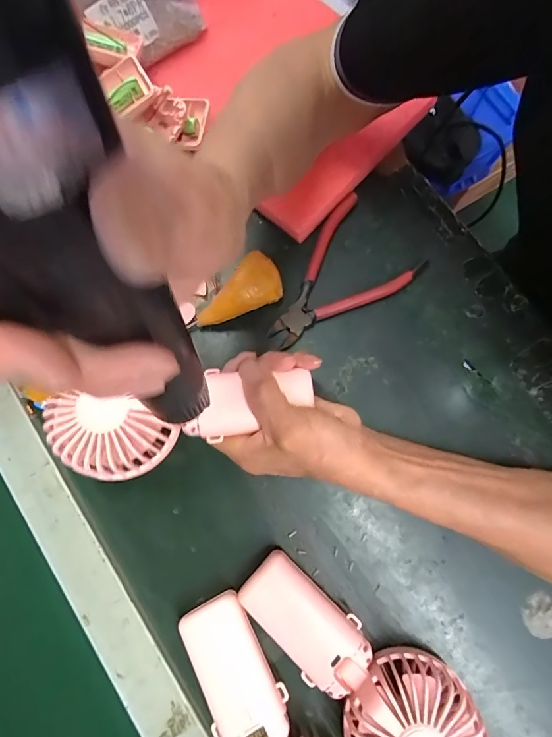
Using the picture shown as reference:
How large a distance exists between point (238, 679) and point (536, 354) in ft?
1.101

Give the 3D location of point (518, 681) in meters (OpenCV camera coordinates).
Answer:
(0.176, 0.227, 0.295)

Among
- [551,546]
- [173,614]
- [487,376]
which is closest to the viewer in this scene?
[551,546]

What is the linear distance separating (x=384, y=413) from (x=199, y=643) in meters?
0.215

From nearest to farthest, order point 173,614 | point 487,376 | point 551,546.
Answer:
point 551,546, point 173,614, point 487,376

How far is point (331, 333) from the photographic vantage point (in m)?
0.352

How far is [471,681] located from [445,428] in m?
0.183

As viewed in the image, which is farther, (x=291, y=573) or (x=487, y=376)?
(x=487, y=376)

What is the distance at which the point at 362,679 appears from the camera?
10.73 inches

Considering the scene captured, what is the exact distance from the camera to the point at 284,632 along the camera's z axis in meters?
0.282

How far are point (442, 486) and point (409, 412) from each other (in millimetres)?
72

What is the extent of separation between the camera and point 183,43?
37.0cm

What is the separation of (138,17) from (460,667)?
0.575 meters

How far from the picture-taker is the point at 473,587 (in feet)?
1.004

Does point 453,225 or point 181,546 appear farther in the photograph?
point 453,225

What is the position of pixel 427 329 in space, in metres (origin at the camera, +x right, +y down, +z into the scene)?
(0.132, -0.034, 0.355)

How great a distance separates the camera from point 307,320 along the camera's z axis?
1.127 ft

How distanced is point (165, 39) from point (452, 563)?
0.502 m

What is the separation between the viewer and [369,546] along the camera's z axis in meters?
0.314

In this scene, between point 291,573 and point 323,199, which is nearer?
point 291,573

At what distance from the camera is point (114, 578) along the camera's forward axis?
1.022 feet

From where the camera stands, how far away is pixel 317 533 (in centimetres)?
31.6

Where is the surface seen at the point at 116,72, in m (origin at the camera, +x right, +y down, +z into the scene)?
(-0.129, -0.239, 0.328)
